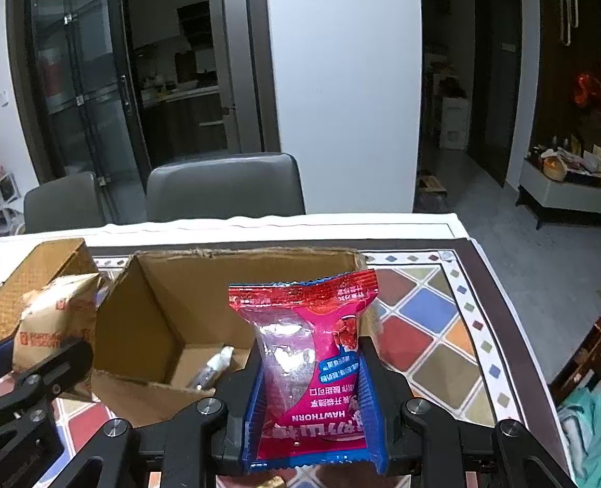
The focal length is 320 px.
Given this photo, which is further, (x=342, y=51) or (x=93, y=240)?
(x=342, y=51)

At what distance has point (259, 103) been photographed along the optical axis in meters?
1.250

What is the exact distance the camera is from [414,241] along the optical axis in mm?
548

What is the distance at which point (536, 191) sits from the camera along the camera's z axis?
5.803ft

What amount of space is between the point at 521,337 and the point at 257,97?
4.307 ft

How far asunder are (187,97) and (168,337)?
3.356m

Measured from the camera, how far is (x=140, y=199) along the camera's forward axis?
171.3 centimetres

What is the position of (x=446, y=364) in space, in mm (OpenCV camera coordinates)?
(172, 142, 332)

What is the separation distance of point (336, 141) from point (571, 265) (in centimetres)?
164.8

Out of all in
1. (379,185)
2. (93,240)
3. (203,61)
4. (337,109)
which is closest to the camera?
(93,240)

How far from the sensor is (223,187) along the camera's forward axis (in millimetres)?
685

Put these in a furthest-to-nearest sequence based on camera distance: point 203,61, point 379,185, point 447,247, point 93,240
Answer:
point 203,61
point 379,185
point 93,240
point 447,247

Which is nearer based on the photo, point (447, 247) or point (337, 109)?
point (447, 247)

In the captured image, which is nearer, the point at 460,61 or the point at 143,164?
the point at 143,164

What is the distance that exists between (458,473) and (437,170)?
3.013 metres

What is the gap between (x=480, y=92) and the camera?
2.647m

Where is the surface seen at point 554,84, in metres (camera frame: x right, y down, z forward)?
(1.777, -1.172, 1.525)

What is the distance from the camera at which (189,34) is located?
2873mm

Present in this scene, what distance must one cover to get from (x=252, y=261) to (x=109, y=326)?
0.494 ft

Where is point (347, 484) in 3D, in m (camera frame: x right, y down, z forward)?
(0.042, 0.222, 0.234)

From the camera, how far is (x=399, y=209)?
1465mm

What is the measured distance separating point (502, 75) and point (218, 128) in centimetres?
288.2

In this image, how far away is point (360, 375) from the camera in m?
0.099
